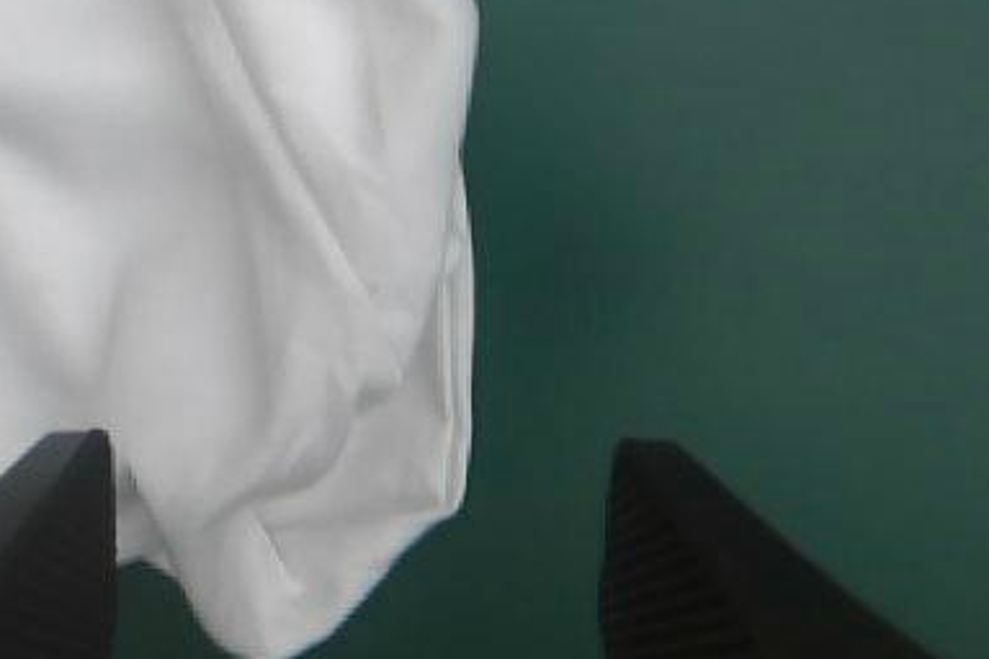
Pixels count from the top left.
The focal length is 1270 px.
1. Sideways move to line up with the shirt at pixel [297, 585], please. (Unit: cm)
My estimate is 1.1cm to the left.
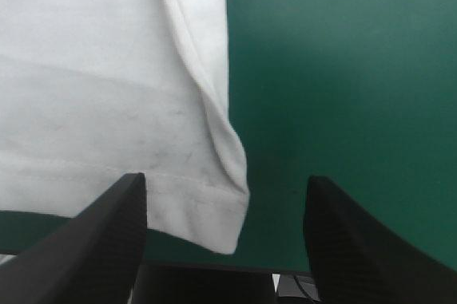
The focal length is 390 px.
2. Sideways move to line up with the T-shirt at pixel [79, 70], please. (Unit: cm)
My estimate is 4.6cm to the left.
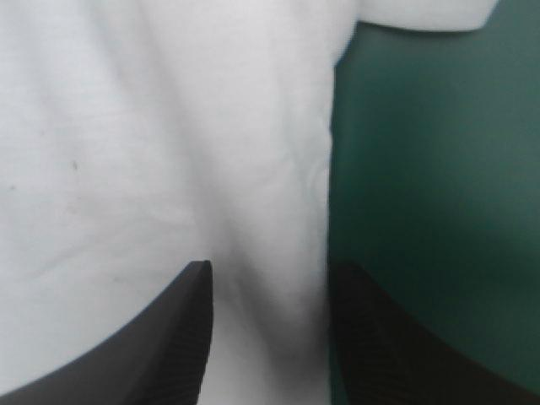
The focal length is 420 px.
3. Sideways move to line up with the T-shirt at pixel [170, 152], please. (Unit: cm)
My estimate is 3.2cm to the left.
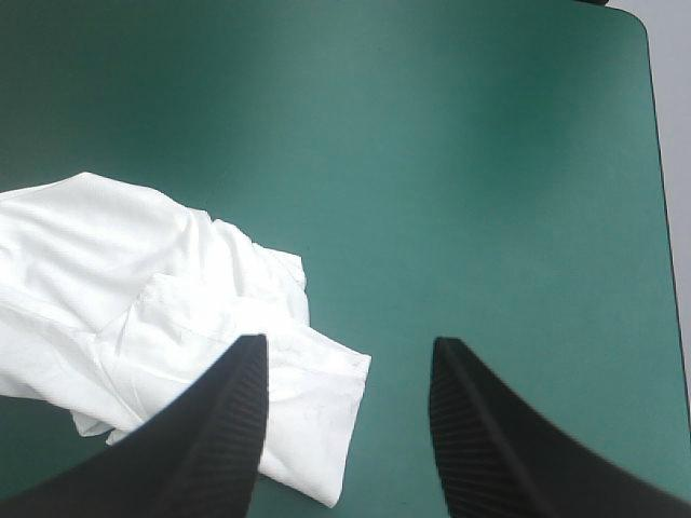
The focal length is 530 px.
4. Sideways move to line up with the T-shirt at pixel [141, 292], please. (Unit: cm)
My estimate is 16.1cm to the left.
